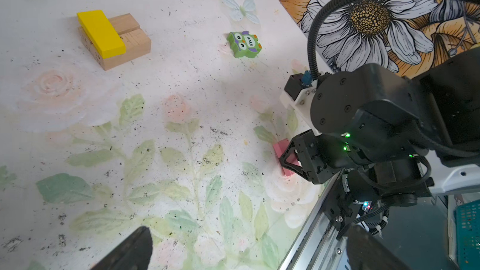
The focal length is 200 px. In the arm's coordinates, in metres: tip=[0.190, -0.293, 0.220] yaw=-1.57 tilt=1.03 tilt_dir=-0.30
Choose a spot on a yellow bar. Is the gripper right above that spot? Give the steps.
Yellow bar: at (101, 32)
Where the gripper would land: (175, 240)
Error right in the picture: about -0.140 m
Error up in the picture: about 0.229 m
Picture right, in the arm's axes = (cos(yaw), sin(yaw)) = (cos(-1.57), sin(-1.57)) = (0.001, -1.000)
Picture up, in the arm's axes = (-sin(yaw), cos(yaw)) = (1.000, 0.001)
Move = error right * picture right + error up * picture up = -0.140 * (0.001, -1.000) + 0.229 * (1.000, 0.001) = (0.229, 0.140) m
Goal = tip + move = (0.190, -0.293) + (0.229, 0.140) = (0.419, -0.153) m
Distance to move = sqrt(0.229^2 + 0.140^2) = 0.268 m
Lined up (within 0.02 m)? 0.268 >= 0.02, so no
